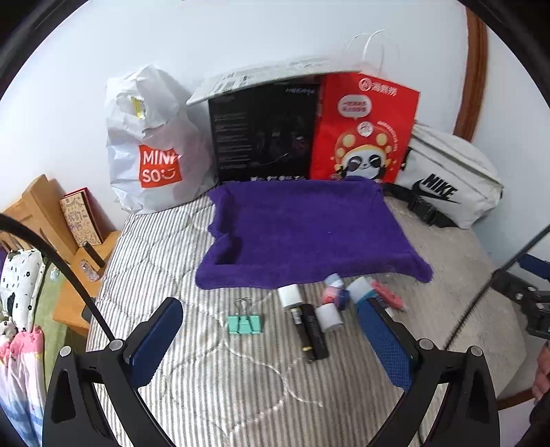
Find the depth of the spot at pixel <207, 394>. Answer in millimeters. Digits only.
199
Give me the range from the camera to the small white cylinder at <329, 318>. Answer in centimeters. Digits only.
24.7
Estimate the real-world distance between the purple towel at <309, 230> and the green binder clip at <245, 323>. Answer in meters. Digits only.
0.200
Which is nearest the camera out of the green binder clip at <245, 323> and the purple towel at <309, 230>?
green binder clip
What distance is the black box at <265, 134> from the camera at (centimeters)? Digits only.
38.2
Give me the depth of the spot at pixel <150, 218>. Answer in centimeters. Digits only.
40.7
